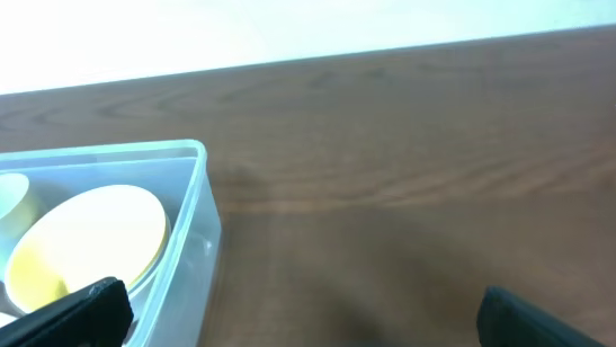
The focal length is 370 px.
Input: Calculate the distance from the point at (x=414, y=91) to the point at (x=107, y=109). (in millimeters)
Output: 465
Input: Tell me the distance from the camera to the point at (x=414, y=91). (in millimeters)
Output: 509
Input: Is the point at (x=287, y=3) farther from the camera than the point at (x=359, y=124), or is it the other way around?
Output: point at (x=287, y=3)
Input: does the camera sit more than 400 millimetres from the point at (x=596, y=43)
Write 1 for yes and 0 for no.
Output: 1
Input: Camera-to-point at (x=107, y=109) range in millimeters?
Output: 563
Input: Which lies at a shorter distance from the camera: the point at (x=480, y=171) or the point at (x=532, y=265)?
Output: point at (x=532, y=265)
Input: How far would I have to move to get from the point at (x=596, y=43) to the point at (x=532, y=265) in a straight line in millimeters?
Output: 448
